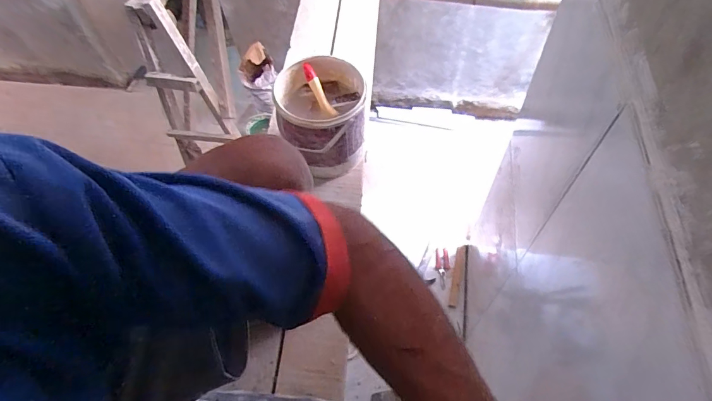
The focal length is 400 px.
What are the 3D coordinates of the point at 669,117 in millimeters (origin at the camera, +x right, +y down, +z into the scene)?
(326, -87, 401)

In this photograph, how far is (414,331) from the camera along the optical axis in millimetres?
273

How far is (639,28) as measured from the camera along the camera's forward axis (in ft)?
1.584

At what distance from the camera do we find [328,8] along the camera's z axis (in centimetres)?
121.3

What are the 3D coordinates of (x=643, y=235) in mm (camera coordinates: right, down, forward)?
(965, 117, 1314)

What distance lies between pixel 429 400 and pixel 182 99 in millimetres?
2506

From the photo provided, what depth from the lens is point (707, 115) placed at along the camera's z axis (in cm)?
34.7

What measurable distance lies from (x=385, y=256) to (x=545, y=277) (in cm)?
140.2

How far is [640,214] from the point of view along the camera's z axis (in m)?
1.310

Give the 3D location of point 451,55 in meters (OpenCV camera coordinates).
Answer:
(0.643, -0.972, 2.614)

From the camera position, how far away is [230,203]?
0.851 feet

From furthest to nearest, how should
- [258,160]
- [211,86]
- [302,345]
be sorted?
1. [211,86]
2. [302,345]
3. [258,160]

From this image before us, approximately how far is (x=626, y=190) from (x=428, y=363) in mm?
1398

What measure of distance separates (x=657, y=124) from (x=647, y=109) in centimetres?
2.9

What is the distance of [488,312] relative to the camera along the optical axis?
152.3 cm

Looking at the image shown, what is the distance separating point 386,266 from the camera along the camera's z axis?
0.293 m

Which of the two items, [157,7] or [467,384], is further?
[157,7]

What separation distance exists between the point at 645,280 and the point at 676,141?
116.1 centimetres

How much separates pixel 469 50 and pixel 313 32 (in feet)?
5.684

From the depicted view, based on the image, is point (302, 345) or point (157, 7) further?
point (157, 7)

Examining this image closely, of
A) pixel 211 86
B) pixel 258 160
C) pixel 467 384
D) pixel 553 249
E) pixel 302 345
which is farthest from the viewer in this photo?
pixel 211 86

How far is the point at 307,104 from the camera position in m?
0.876

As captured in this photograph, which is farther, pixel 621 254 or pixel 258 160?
pixel 621 254
